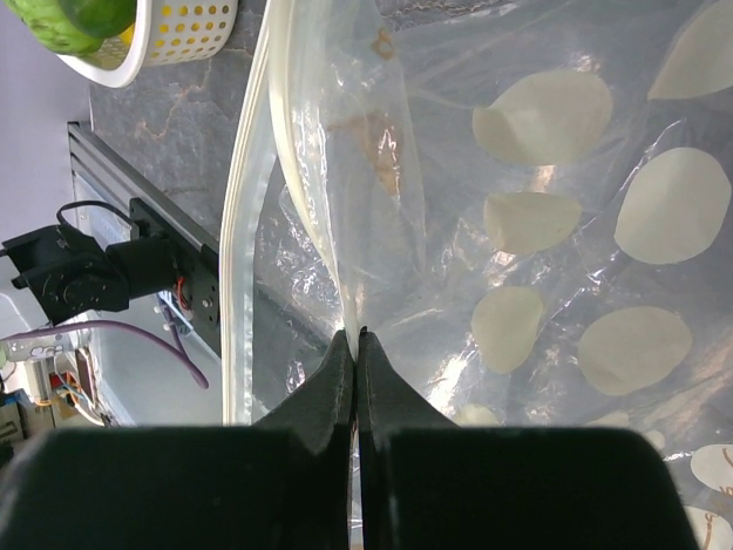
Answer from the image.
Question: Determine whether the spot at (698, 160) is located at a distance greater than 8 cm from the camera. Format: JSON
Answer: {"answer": true}

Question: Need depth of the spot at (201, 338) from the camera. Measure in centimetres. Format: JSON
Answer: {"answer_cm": 53.7}

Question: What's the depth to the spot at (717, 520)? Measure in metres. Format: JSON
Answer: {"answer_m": 0.221}

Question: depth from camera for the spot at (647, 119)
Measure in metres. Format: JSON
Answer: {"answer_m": 0.196}

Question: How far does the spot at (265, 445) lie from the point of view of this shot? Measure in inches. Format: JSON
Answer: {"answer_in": 1.3}

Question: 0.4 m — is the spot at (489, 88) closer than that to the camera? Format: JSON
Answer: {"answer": true}

